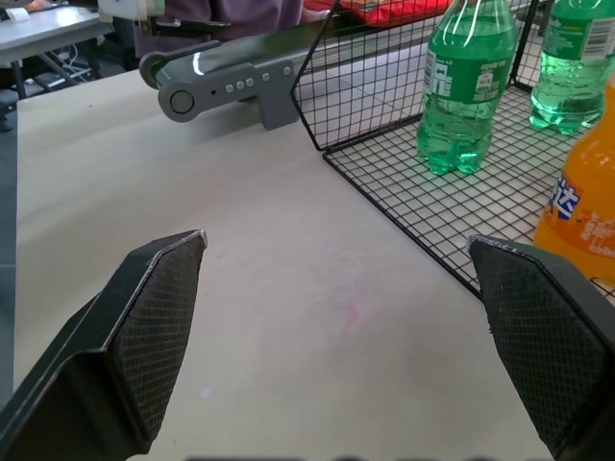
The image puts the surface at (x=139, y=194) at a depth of 0.37 m.
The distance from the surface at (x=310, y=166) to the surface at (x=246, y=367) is 0.21 m.
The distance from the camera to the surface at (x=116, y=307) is 0.06 m.
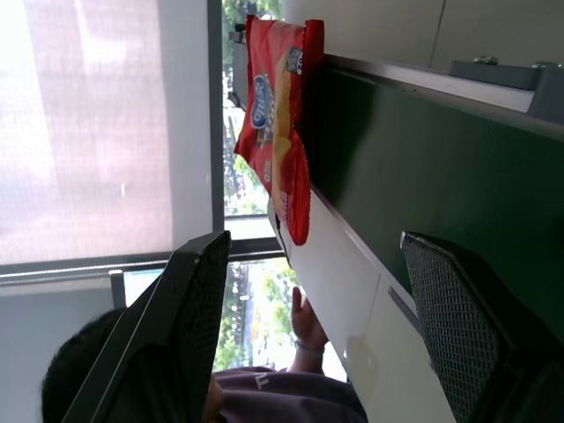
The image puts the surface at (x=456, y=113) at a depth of 0.12 m.
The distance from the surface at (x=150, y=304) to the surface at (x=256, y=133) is 0.28 m.
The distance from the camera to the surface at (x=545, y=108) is 0.09 m.
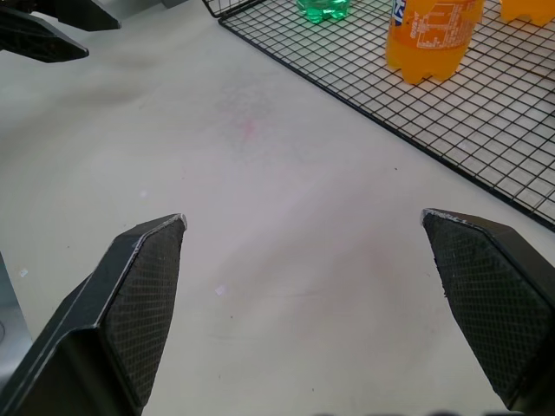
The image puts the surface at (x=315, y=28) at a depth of 0.36 m.
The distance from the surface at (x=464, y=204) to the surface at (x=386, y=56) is 0.15 m.
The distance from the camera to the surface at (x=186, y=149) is 0.28 m.
